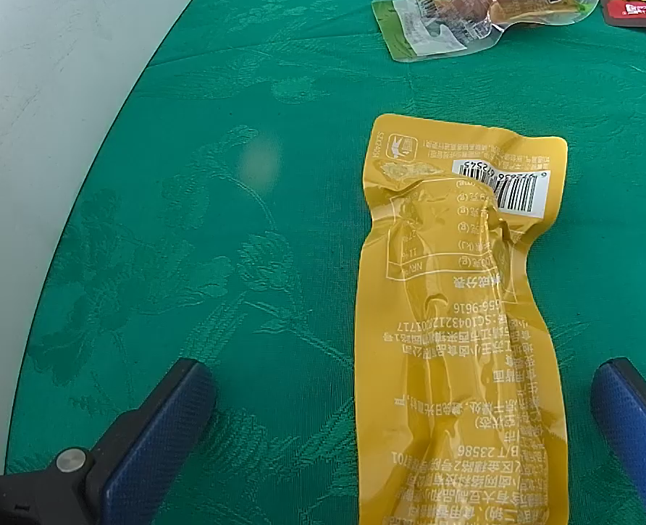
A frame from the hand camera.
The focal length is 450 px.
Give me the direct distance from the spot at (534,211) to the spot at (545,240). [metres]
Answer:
0.016
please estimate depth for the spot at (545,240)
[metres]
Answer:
0.128
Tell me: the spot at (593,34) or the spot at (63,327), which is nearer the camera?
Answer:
spot at (63,327)
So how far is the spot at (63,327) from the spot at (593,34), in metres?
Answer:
0.297
